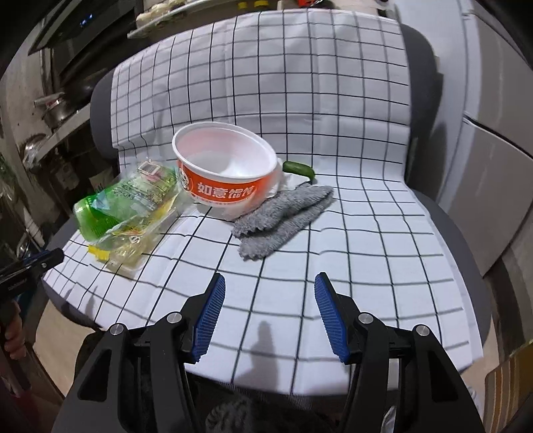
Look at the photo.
The grey knitted cloth at (262, 230) has a width of 5.3 cm.
The z-distance from the camera to the grey knitted cloth at (262, 230) is 23.4 cm.
